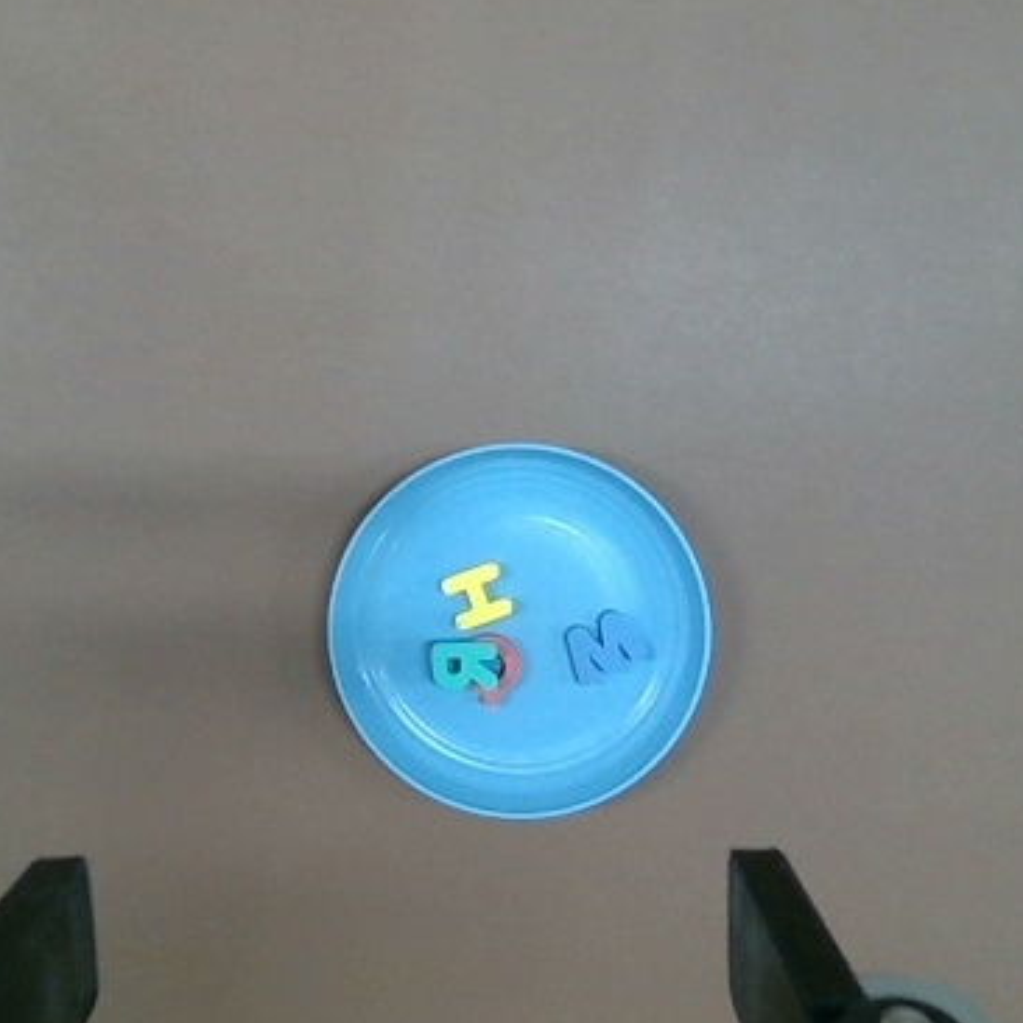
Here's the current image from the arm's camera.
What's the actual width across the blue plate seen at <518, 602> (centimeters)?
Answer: 19.8 centimeters
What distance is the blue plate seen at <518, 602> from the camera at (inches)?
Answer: 22.6 inches
